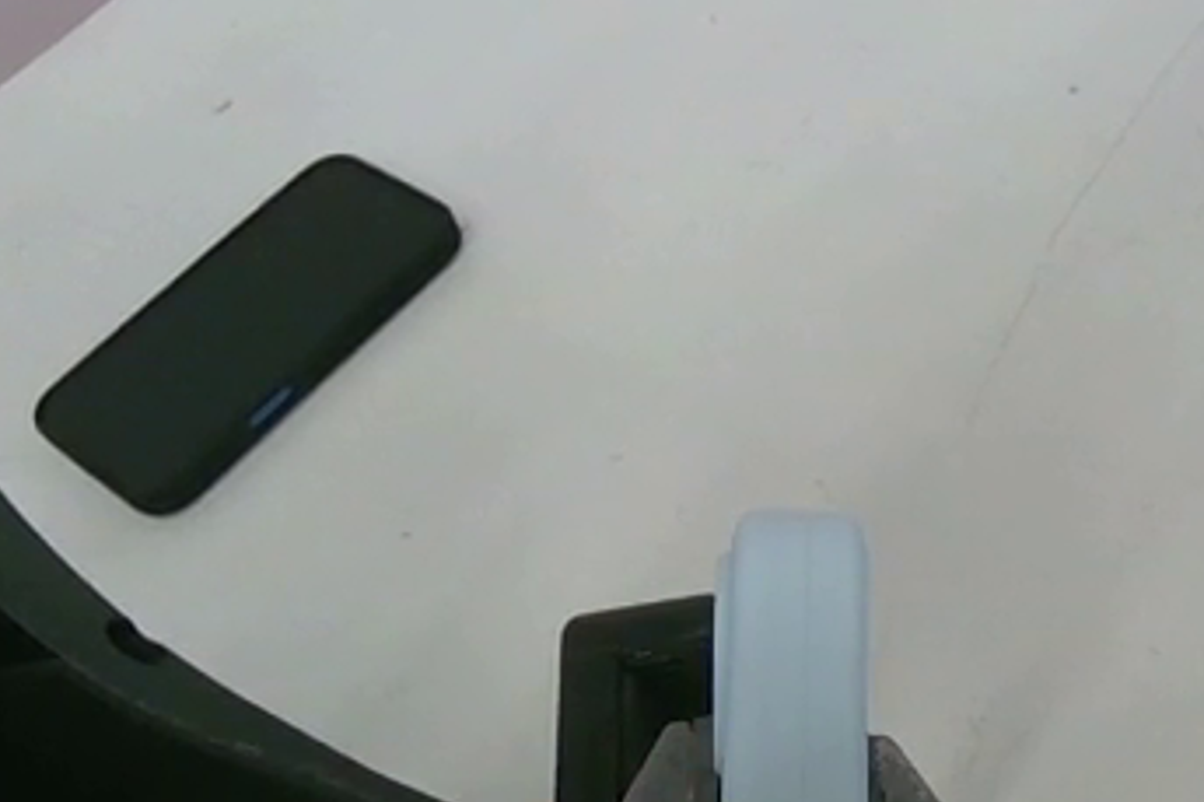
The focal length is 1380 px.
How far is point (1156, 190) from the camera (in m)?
0.468
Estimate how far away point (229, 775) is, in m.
0.181
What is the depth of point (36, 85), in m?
0.582
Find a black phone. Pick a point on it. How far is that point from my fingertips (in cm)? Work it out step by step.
Where the fingertips would meet: at (795, 767), depth ≈ 14.9 cm
Black phone: at (225, 348), depth ≈ 47.6 cm
Forward = object depth - fingertip depth = 47.6 - 14.9 = 32.7 cm
Right of the fingertips ≈ -20.2 cm
Down from the fingertips ≈ -10.9 cm
Straight-line distance = sqrt(forward^2 + right^2 + down^2) = sqrt(32.7^2 + (-20.2)^2 + (-10.9)^2) = 40.0 cm
